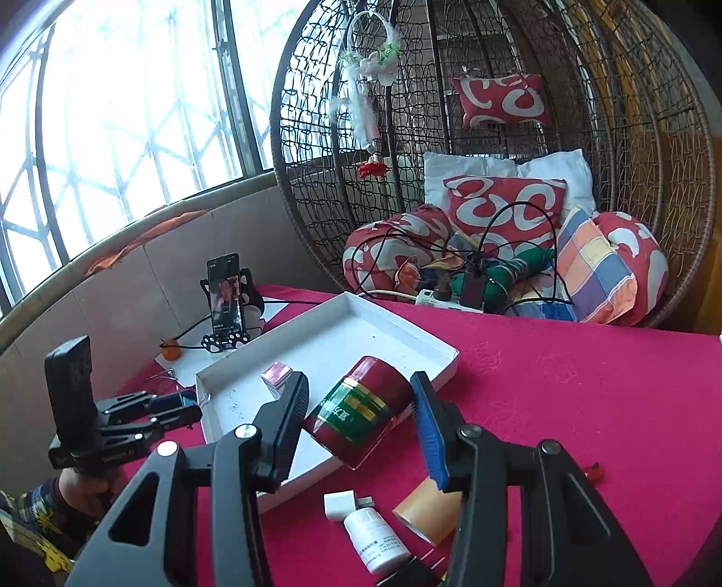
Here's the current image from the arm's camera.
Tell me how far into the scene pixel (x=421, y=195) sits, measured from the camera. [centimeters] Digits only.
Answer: 86.0
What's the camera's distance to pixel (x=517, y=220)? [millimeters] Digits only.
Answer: 657
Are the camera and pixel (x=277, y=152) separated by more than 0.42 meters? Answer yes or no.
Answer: Yes.
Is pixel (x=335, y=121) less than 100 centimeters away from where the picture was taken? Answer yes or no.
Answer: Yes.
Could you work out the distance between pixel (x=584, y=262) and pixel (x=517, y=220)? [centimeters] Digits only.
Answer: 30.8
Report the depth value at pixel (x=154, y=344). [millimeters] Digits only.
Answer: 508
